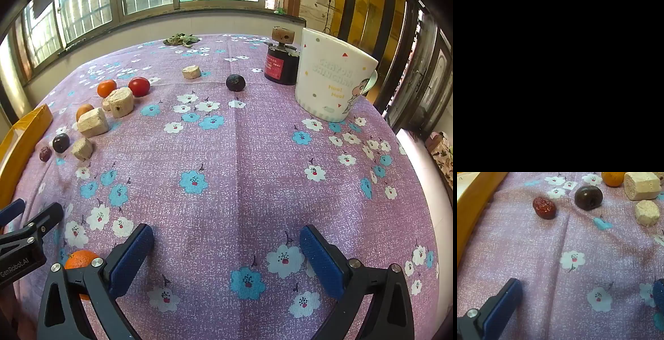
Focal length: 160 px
What's the camera's distance to the red jujube at [543, 208] (inches)? No need to be exact. Answer in a sentence. -> Looking through the camera, the red jujube at [543, 208] is about 6in away.
distance camera the point at [525, 281]
Answer in inches. No need to be exact. Tell me briefly. -> The point at [525, 281] lies at roughly 5in from the camera.
How far does the camera sit from the point at [513, 235] (inches)? No need to be exact. Answer in a sentence. -> From where the picture was taken, the point at [513, 235] is about 6in away.
camera to the oranges at [613, 173] distance pls
Answer in inches. No need to be exact. Tell me briefly. -> The camera depth at the oranges at [613, 173] is 6in.
distance camera the point at [536, 320]
Answer in inches. No need to be exact. Tell me briefly. -> The point at [536, 320] lies at roughly 4in from the camera.
How far is the oranges at [613, 173] away from the red jujube at [543, 208] (inches)? No need to be exact. Answer in a sentence. -> The distance of the oranges at [613, 173] from the red jujube at [543, 208] is about 3in.
Check if the point at [638, 323] is closer to camera than the point at [662, 233]. Yes or no? -> Yes
